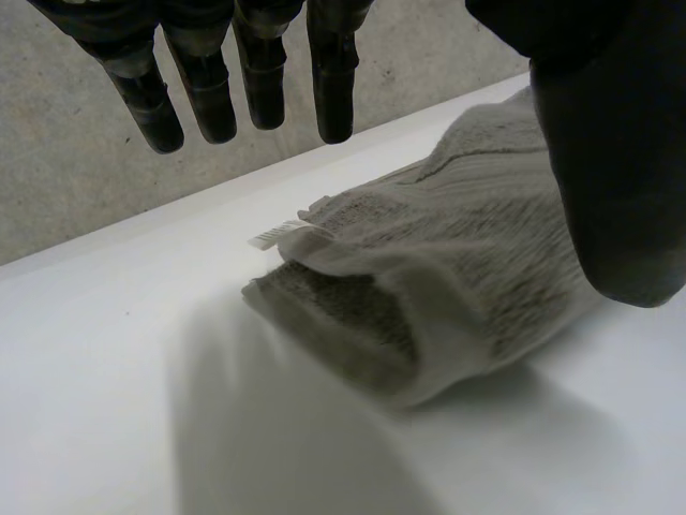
[request] What's the camera's distance to pixel (291, 54)?
[reply] about 0.636 meters
[request] Checking: how far is pixel (131, 346) from my camera right now?
[reply] about 0.243 meters
[request] Distance from camera to pixel (97, 164): does it exceed 1 meter?
[reply] no
[request] Report the depth value at pixel (44, 318).
[reply] about 0.319 meters
[request] Identify whichever of pixel (445, 102) and pixel (352, 153) lies farther from the camera.
[reply] pixel (445, 102)
[request] What's the depth to pixel (199, 168)?
[reply] about 0.629 meters
